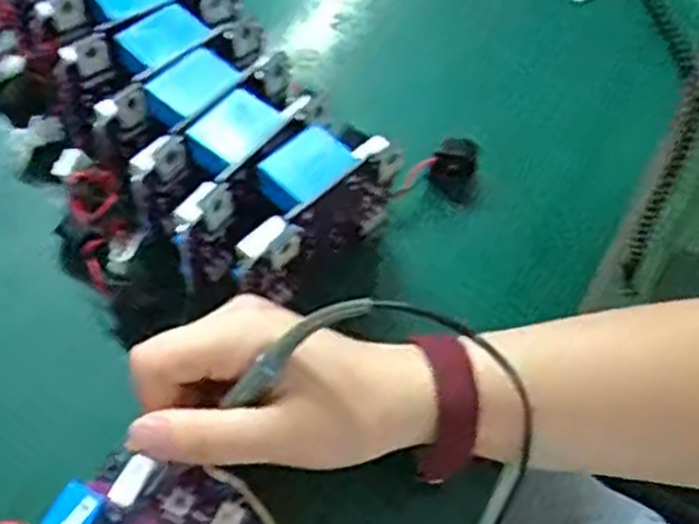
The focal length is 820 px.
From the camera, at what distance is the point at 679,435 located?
37.8 cm

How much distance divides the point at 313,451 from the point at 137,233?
0.14 metres

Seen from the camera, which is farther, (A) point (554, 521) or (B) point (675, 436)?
(A) point (554, 521)

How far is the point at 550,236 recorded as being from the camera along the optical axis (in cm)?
75.6

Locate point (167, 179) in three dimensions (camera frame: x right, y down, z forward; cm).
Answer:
(-8.2, -3.7, 36.1)

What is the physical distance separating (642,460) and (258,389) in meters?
0.19

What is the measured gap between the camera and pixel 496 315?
0.81 metres

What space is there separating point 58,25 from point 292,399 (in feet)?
0.72

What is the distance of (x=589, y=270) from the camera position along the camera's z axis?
766 millimetres

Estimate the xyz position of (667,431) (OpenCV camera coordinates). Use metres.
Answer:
(0.140, 0.076, 0.378)

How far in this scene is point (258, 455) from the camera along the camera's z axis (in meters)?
0.32

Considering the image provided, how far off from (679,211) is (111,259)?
59.7 cm

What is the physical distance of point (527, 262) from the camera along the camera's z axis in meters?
0.78

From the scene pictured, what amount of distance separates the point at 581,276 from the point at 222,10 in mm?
474

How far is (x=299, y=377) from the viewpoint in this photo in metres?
0.32

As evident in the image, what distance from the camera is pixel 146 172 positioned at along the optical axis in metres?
0.36

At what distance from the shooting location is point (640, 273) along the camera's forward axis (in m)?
0.76

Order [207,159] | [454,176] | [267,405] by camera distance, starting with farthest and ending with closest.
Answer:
[454,176], [207,159], [267,405]

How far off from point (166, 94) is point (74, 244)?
0.18m

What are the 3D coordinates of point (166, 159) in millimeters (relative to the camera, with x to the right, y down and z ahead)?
(-80, -45, 354)

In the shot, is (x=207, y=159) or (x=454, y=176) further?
(x=454, y=176)

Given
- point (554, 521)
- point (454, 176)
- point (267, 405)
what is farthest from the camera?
point (554, 521)

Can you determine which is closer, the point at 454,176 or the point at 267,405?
the point at 267,405
